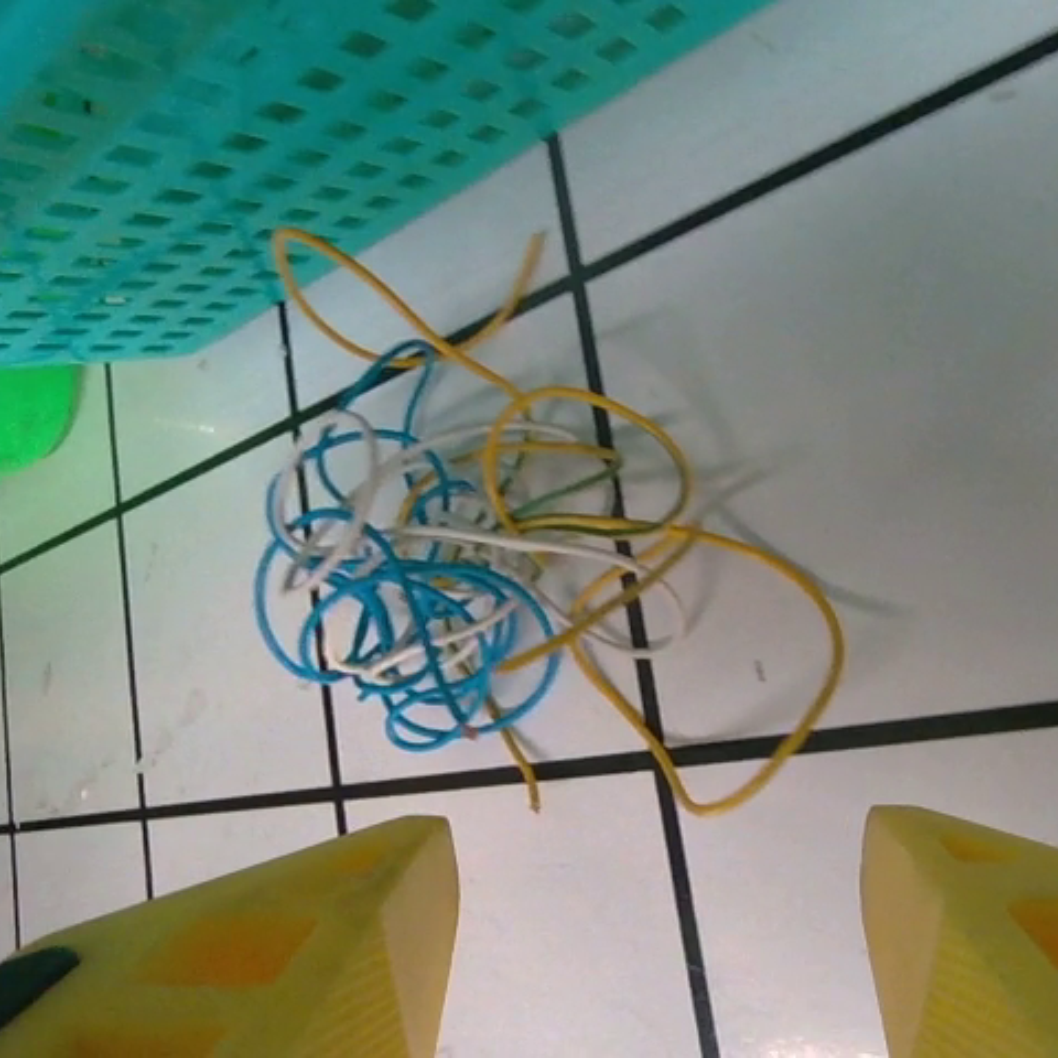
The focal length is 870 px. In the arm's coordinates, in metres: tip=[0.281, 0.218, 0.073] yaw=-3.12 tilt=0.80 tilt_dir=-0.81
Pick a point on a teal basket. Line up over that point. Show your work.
Teal basket: at (199, 155)
Going straight down, the gripper lands at: (872, 770)
Gap right in the image ≈ -0.087 m
Gap up in the image ≈ 0.107 m
Image right, in the arm's axes = (cos(yaw), sin(yaw)) = (cos(-3.12), sin(-3.12)) = (-1.000, -0.022)
Image up, in the arm's axes = (-sin(yaw), cos(yaw)) = (0.022, -1.000)
Move = gap right · image right + gap up · image up = -0.087 · (-1.000, -0.022) + 0.107 · (0.022, -1.000) = (0.089, -0.105) m
Goal = tip + move = (0.281, 0.218) + (0.089, -0.105) = (0.370, 0.113) m
Length of the move = √(0.089² + (-0.105)²) = 0.138 m
Lined up before the move (within 0.02 m)? 0.138 ≥ 0.02, so no
